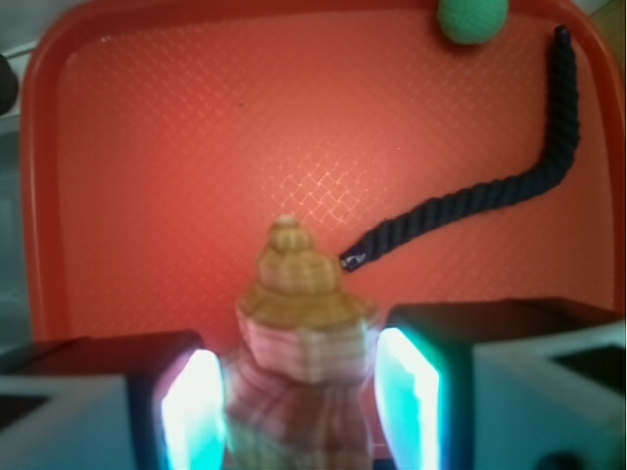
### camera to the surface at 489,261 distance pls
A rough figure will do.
The z-distance from the camera to the surface at 489,261 is 20 cm.

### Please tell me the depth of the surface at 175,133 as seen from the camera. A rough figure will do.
Judging by eye, the surface at 175,133 is 20 cm from the camera.

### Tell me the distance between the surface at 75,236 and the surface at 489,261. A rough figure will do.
Measured point to point, the surface at 75,236 and the surface at 489,261 are 27 cm apart.

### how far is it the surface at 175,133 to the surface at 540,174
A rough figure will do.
The distance separating the surface at 175,133 and the surface at 540,174 is roughly 23 cm.

